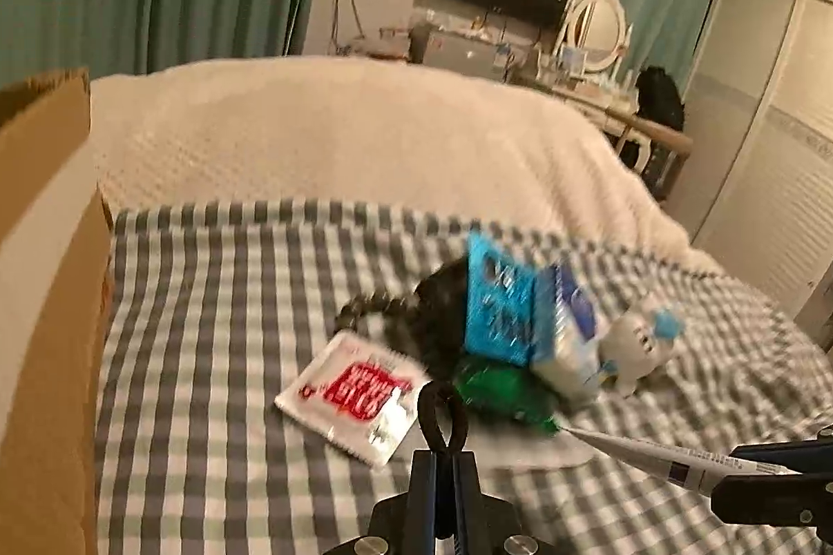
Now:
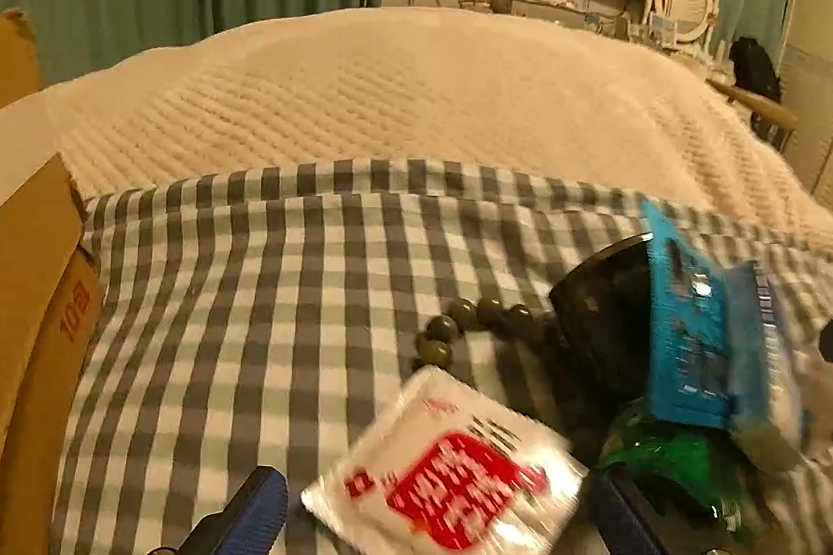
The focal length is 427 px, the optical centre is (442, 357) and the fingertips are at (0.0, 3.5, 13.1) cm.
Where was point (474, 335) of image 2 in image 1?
[371, 314]
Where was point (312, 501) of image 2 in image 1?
[280, 402]
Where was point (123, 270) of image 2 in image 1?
[126, 271]
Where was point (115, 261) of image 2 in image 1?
[118, 264]
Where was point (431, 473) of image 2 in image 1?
[347, 382]
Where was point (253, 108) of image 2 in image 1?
[215, 149]
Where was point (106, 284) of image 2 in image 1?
[113, 280]
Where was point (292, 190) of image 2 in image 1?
[251, 219]
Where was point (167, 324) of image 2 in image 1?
[171, 308]
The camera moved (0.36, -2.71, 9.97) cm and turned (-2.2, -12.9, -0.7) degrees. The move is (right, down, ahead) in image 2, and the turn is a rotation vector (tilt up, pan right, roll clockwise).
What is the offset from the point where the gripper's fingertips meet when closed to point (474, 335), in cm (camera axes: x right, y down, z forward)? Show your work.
Match in image 1: (371, 314)
Lens distortion: small
Without the rotation = (371, 314) rotated by (2.2, 12.9, 0.7) degrees = (468, 298)
Shift in y = 298 - 335 = -37 px
Pixels from centre = 298 - 357 = -59 px
Depth = (focal length · move down - pixels from centre · move ahead) / shift = (427 · (-2.71) - (-59) · 9.97) / (-37) = (-1157.17 - (-588.23)) / (-37) = -568.94 / (-37) = 15.4 cm
Right of the camera = (x - centre x) · depth / focal length = (474 - 442) · 15.4 / 427 = 1.2 cm
Down from the camera = (y - centre y) · depth / focal length = (335 - 357) · 15.4 / 427 = -0.8 cm
Offset = (right, down, depth) - fingertips = (1.2, -0.8, 15.4) - (0.0, 3.5, 13.1) = (1.2, -4.3, 2.3) cm
If I closed now, would that point be between the fingertips? no
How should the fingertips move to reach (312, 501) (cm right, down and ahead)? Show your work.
Match in image 1: (280, 402)
Lens distortion: small
Without the rotation = (280, 402) rotated by (2.2, 12.9, 0.7) degrees = (383, 382)
Shift in y = 382 - 501 = -119 px
Pixels from centre = 382 - 357 = 25 px
Depth = (focal length · move down - pixels from centre · move ahead) / shift = (427 · (-2.71) - 25 · 9.97) / (-119) = (-1157.17 - 249.25) / (-119) = -1406.42 / (-119) = 11.8 cm
Right of the camera ≈ -3.9 cm
Down from the camera ≈ 4.3 cm
Offset = (right, down, depth) - fingertips = (-3.9, 4.3, 11.8) - (0.0, 3.5, 13.1) = (-3.9, 0.8, -1.3) cm
If I closed now, would that point be between the fingertips? maybe
